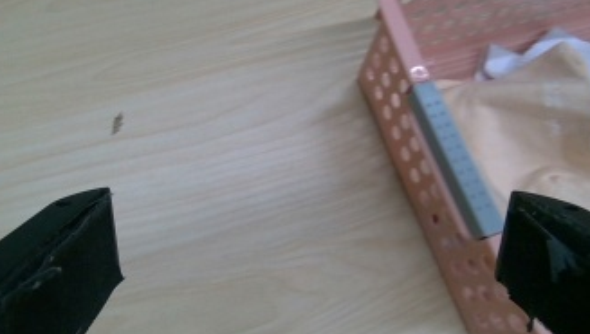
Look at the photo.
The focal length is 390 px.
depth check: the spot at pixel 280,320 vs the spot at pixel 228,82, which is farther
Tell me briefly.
It would be the spot at pixel 228,82.
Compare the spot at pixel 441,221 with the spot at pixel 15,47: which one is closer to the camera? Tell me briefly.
It's the spot at pixel 441,221.
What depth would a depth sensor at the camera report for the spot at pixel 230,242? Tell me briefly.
24.2 centimetres from the camera.
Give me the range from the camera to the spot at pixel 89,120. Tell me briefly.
It's roughly 25.8 centimetres from the lens.
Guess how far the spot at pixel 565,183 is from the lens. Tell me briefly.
The spot at pixel 565,183 sits about 23.7 centimetres away.
